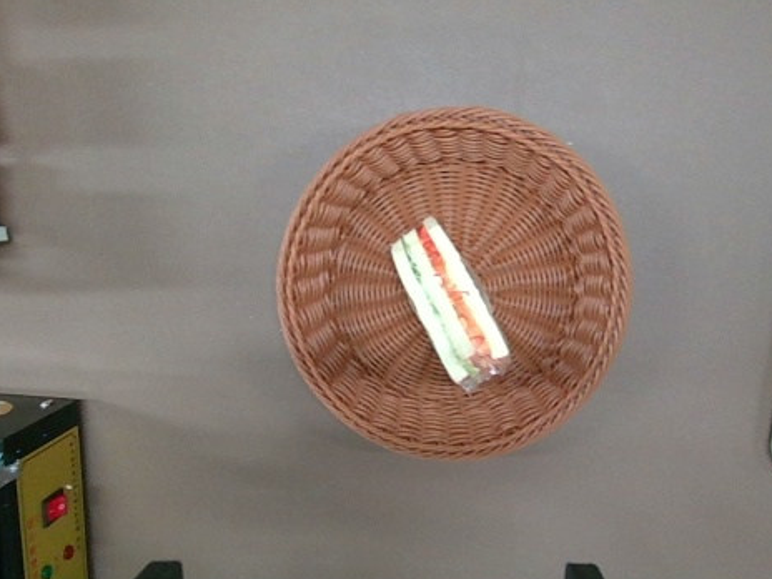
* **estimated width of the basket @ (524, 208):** 29.1 centimetres
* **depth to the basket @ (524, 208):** 56.1 centimetres
